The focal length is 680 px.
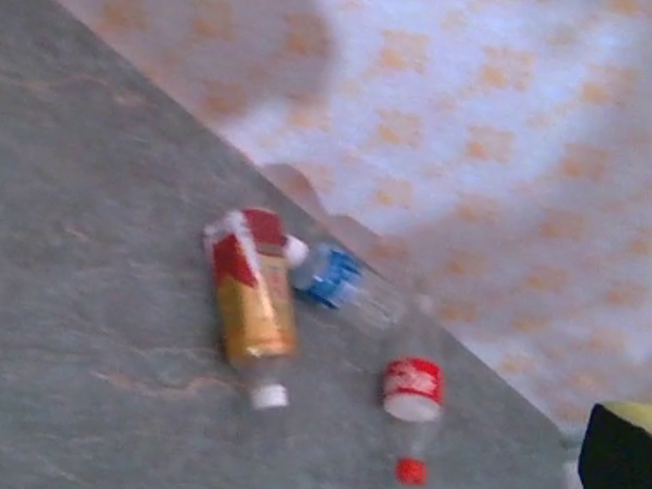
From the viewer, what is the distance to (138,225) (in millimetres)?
614

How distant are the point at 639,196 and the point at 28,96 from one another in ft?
2.027

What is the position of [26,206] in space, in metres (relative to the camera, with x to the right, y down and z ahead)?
(-0.247, -0.030, 0.531)

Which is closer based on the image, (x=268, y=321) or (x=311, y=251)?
(x=268, y=321)

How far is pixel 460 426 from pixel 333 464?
25.8 cm

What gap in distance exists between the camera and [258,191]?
76.2 centimetres

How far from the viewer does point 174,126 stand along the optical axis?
2.281ft

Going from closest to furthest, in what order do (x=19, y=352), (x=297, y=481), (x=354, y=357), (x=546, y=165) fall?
1. (x=19, y=352)
2. (x=297, y=481)
3. (x=546, y=165)
4. (x=354, y=357)

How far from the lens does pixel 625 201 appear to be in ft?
2.463

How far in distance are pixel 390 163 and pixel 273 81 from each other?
16.1cm

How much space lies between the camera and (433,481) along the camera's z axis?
0.817 metres

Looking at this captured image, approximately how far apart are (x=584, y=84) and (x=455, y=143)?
13.4 centimetres

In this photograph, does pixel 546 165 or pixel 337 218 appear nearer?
pixel 546 165

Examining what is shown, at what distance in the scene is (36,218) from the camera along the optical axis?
53.4cm

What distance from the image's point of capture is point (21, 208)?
1.726ft

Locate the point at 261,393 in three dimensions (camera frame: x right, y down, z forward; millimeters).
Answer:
(-58, 131, 606)

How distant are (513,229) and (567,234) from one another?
57mm

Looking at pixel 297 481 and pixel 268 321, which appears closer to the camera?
pixel 268 321

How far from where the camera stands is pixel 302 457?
26.53 inches

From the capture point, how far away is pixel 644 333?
0.909 m

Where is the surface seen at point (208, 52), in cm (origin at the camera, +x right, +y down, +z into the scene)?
(-12.1, -19.8, 67.5)

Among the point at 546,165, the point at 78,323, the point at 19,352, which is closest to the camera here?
the point at 19,352

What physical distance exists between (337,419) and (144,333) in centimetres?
24.7
